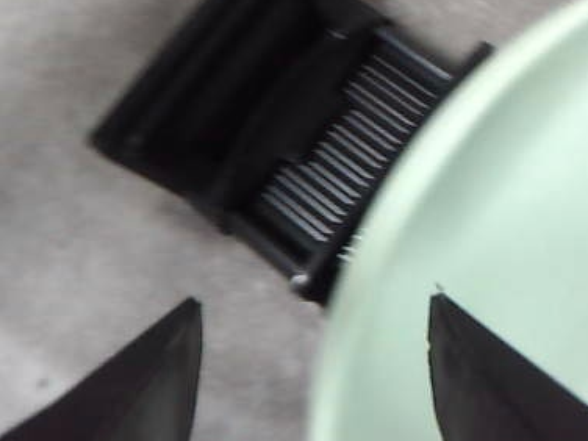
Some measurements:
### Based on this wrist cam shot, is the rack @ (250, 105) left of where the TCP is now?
yes

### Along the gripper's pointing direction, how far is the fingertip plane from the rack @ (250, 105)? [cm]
Roughly 16.8 cm ahead of the tips.

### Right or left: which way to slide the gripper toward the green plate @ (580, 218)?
That's right.

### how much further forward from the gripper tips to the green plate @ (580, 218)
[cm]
7.8 cm more.

